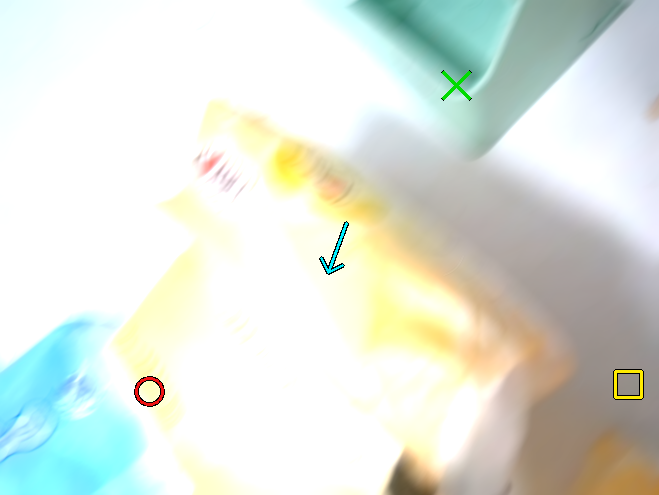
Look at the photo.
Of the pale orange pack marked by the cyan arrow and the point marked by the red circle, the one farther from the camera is the point marked by the red circle.
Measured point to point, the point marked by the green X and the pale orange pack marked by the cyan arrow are 85 millimetres apart.
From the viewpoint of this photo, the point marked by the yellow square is 122 millimetres away.
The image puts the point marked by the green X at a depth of 136 millimetres.
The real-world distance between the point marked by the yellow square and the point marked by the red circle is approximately 154 millimetres.
